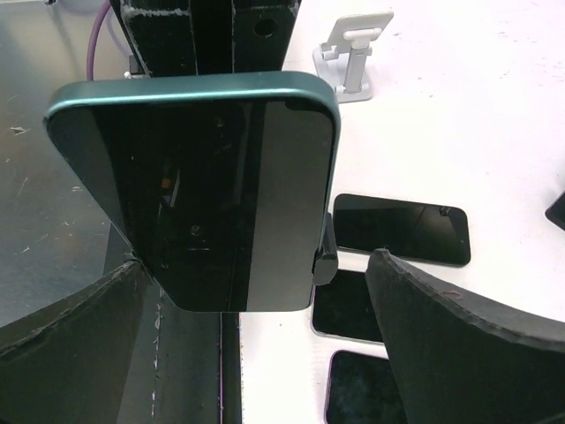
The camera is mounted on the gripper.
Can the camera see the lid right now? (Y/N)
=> N
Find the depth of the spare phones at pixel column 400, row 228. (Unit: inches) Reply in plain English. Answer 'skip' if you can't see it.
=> The depth is 17.2in.
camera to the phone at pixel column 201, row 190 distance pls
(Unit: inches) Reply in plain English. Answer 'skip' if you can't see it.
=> Close to 4.8in.
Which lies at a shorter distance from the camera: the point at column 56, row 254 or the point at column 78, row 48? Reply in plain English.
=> It's the point at column 56, row 254.
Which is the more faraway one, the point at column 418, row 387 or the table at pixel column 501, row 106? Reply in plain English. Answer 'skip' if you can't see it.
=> The table at pixel column 501, row 106 lies farther out.
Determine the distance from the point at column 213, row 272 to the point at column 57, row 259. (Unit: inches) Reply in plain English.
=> Best guess: 13.2in.
